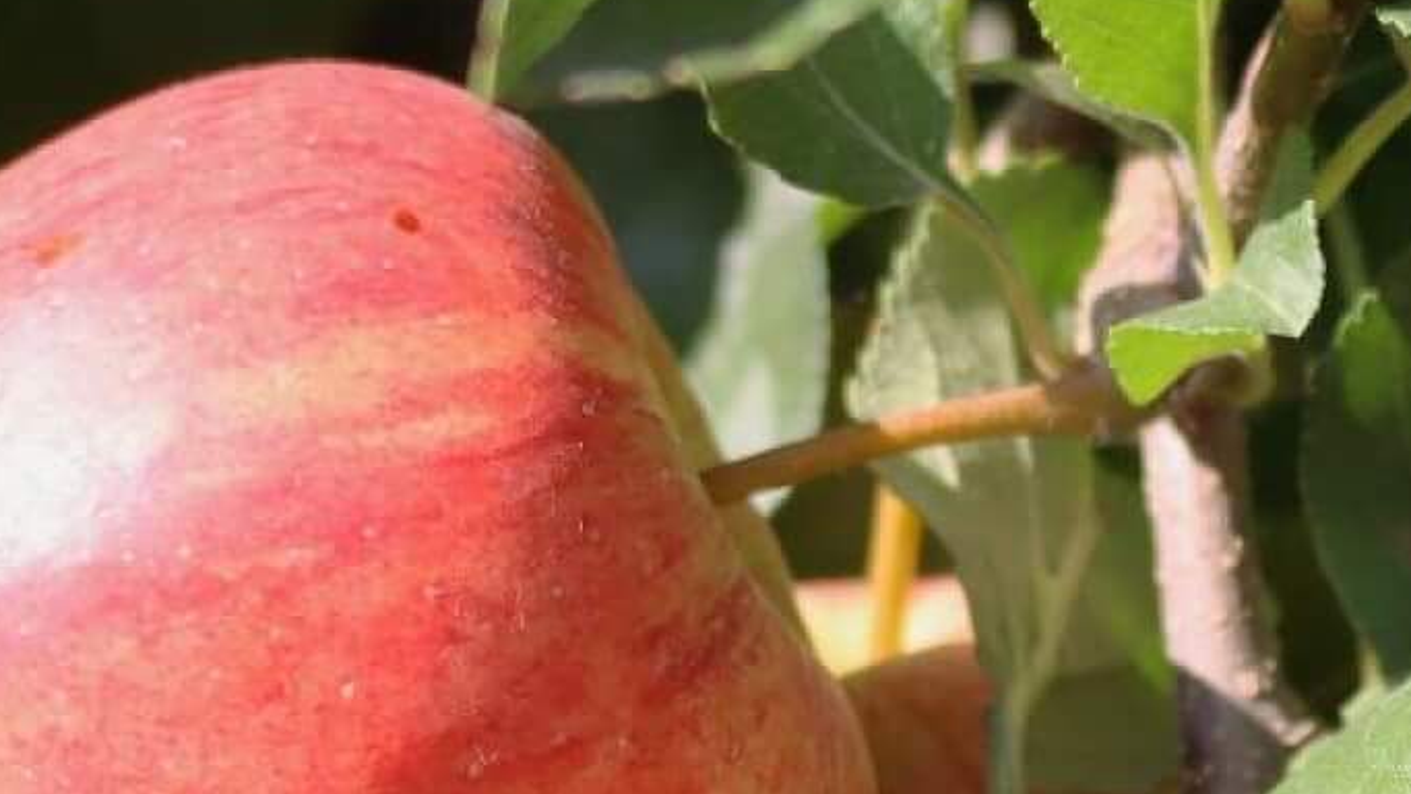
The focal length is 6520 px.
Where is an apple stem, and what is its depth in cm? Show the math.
Pixel: (924, 433)
Endpoints: (701, 480), (1114, 402)
Size in pixels = sqrt((1114 - 701)^2 + (480 - 402)^2) = 420 px
Real size: about 2.2 cm
Distance = focal length * real size / size in pixels = 6520 * 2.2 / 420 = 34.2 cm
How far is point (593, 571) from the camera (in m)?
0.32
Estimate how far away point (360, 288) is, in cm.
31.9
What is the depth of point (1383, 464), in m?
0.35
